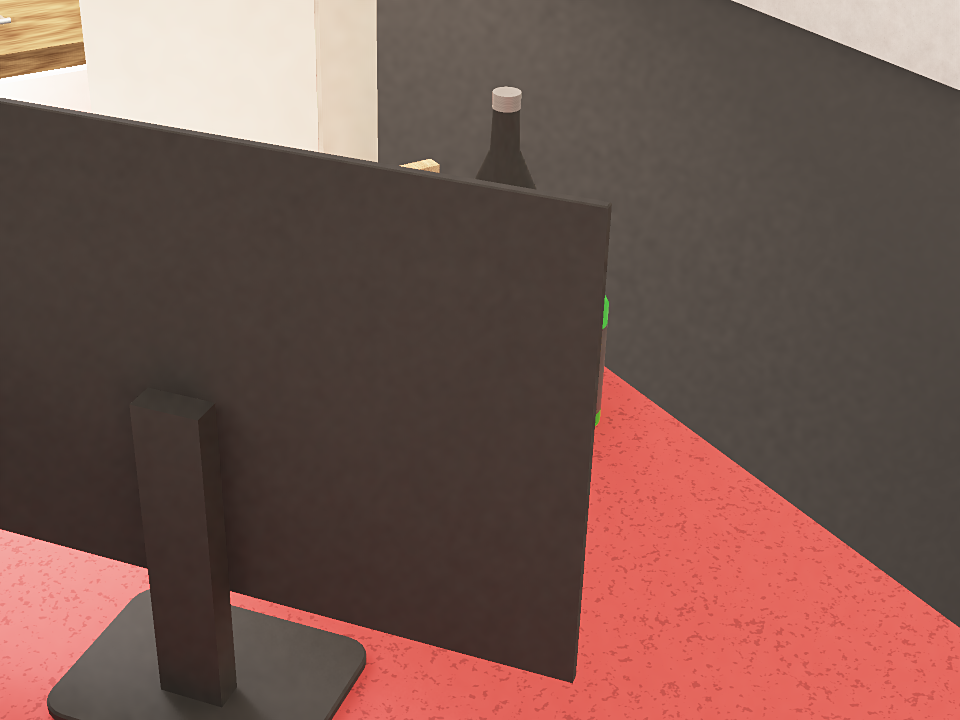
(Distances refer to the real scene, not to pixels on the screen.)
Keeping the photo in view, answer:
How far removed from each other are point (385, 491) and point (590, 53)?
13.339 ft

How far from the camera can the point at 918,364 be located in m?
3.25

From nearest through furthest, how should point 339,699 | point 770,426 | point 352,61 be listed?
point 339,699
point 352,61
point 770,426

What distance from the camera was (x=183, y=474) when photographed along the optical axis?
1.08 metres

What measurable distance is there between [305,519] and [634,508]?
0.45 meters

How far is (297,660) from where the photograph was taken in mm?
1237

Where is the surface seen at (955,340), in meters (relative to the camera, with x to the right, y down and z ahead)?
(1.059, -0.043, 3.344)

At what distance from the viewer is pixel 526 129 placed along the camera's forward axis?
435.8 centimetres

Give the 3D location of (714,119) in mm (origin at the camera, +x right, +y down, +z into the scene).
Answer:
(697, -715, 4464)

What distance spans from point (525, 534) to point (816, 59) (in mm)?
4215

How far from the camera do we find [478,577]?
1.06 metres

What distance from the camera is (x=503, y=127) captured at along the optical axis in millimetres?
1566

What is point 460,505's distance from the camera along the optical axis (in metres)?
1.04

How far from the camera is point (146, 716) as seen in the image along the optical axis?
117.7 cm

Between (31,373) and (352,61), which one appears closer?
(31,373)

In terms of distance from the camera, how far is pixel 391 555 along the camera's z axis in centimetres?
108.3

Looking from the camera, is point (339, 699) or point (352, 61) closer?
point (339, 699)

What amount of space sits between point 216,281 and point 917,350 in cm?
255.1

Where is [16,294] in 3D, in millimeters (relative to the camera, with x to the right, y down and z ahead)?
(-336, -48, 1090)

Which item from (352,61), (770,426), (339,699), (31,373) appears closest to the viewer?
(31,373)

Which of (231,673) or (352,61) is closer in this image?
(231,673)

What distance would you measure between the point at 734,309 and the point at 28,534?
8.001 feet

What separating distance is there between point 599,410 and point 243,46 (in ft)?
1.86
